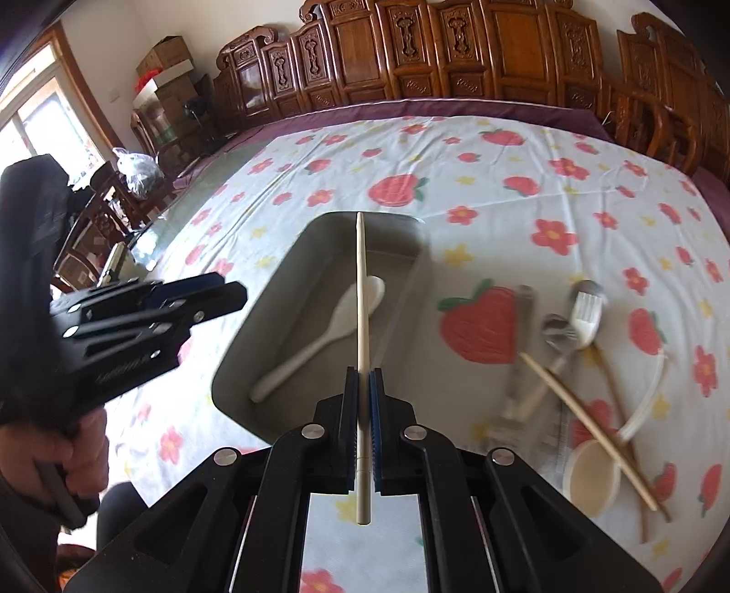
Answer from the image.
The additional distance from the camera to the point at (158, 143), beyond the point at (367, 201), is 85 cm.
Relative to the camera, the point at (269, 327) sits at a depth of 24 cm.
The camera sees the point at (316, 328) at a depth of 26 cm.
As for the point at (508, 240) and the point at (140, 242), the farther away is the point at (140, 242).
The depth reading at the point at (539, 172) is 31 cm.
